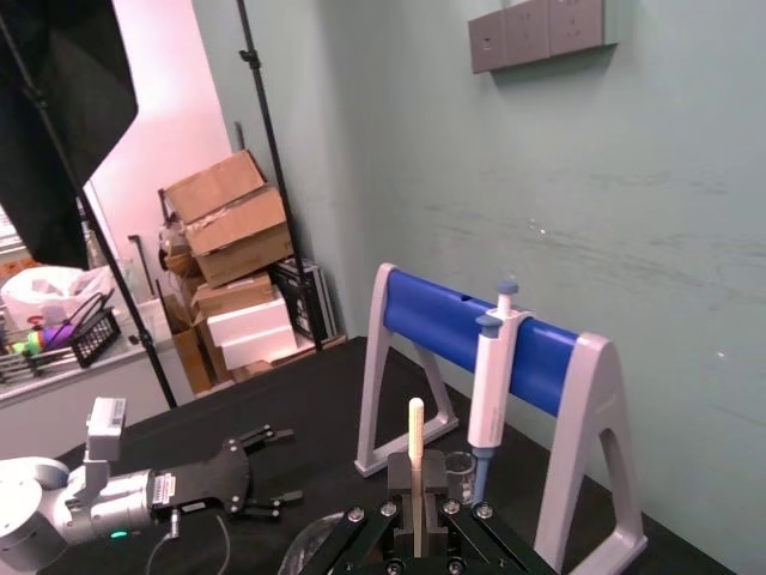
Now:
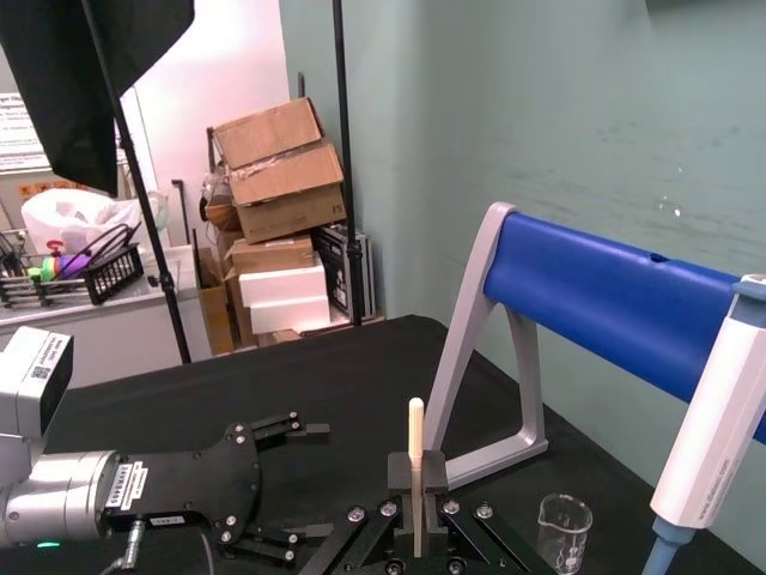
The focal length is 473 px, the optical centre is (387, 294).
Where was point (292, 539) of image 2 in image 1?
[276, 503]
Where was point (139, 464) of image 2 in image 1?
[168, 474]
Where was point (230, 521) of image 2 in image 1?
[235, 499]
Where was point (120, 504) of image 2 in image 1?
[161, 501]
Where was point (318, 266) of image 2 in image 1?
[279, 299]
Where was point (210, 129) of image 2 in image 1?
[161, 191]
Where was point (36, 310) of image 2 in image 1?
[30, 381]
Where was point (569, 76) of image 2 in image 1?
[452, 130]
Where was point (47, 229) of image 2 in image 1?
[27, 306]
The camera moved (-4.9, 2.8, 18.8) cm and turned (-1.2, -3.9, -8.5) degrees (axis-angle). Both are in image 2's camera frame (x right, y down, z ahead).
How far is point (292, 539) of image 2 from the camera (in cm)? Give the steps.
In image 1: (276, 503)
Lens distortion: small
With the camera's turn undone = (276, 503) rotated by (1.2, 3.9, 8.5) degrees = (282, 472)
Parallax in y = 472 - 539 = -67 px
Pixels from centre = 472 - 294 = 178 px
Depth = (focal length * move down - pixels from centre * move ahead) / parallax = (473 * 2.8 - 178 * 18.8) / (-67) = (1324.4 - 3346.4) / (-67) = -2022 / (-67) = 30.2 cm
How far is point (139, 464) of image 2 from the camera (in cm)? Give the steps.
In image 1: (168, 474)
Lens distortion: small
With the camera's turn undone = (168, 474) rotated by (1.2, 3.9, 8.5) degrees = (185, 427)
Parallax in x = 185 - 139 = 46 px
Pixels from centre = 185 - 387 = -202 px
Depth = (focal length * move right - pixels from centre * move ahead) / parallax = (473 * (-4.9) - (-202) * 18.8) / 46 = (-2317.7 - (-3797.6)) / 46 = 1479.9 / 46 = 32.2 cm
